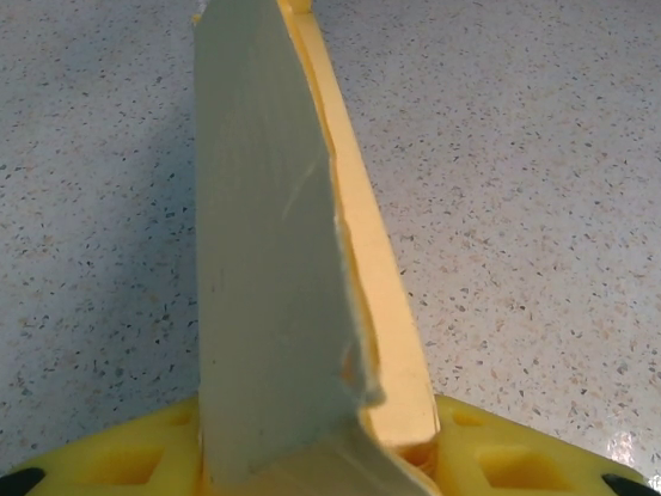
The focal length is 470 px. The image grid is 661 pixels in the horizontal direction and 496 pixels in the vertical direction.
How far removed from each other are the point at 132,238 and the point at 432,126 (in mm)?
182

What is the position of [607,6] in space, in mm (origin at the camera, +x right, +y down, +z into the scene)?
(220, -192, 377)

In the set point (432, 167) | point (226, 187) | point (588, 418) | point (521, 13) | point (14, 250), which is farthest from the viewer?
point (521, 13)

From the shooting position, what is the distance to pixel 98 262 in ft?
0.71

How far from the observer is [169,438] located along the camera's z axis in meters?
0.07

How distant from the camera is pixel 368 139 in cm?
27.3

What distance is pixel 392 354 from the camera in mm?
80

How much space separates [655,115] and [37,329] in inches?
14.25

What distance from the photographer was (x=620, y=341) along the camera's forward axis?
0.658 ft

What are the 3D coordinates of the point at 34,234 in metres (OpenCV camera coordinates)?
(-0.147, -0.007, 0.224)

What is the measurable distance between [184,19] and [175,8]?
20mm

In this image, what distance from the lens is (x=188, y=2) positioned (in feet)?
1.20

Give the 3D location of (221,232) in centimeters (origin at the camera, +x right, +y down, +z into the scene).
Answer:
(-2.0, -0.3, 8.5)

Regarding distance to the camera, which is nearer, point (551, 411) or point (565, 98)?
point (551, 411)

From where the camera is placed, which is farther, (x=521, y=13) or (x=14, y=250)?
(x=521, y=13)

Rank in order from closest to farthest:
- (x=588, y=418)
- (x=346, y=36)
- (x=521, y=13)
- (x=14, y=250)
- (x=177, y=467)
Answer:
1. (x=177, y=467)
2. (x=588, y=418)
3. (x=14, y=250)
4. (x=346, y=36)
5. (x=521, y=13)

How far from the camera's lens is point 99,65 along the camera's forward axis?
1.022ft

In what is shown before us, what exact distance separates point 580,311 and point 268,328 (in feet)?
0.62

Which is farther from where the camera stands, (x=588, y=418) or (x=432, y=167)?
(x=432, y=167)

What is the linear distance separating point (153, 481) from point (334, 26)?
349 mm

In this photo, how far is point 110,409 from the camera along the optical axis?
0.17 metres

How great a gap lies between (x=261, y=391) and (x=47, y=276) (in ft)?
0.63

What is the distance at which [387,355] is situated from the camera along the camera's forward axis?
7.9 cm
